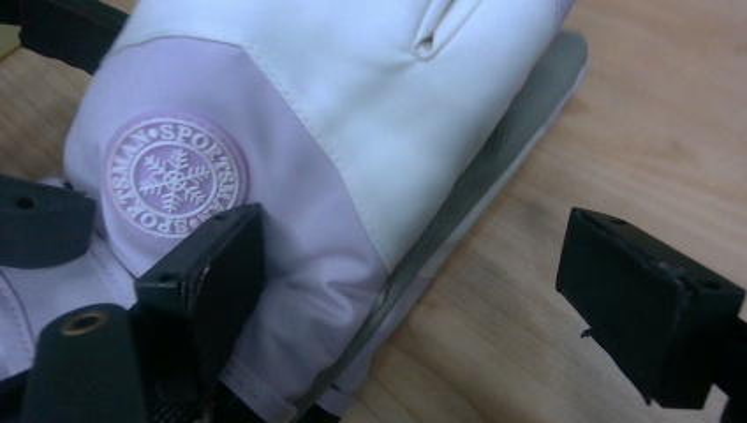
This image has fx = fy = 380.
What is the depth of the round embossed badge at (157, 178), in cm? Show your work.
True size ~ 3.1 cm
Edges: (115, 203), (227, 137)
Apparent size = sqrt((227 - 115)**2 + (203 - 137)**2) = 130 px
Distance from the camera = focal length * true size / apparent size = 380 * 3.1 / 130 = 9.1 cm
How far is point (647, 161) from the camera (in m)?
0.132
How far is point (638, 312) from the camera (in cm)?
6.9
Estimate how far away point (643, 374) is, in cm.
6.8
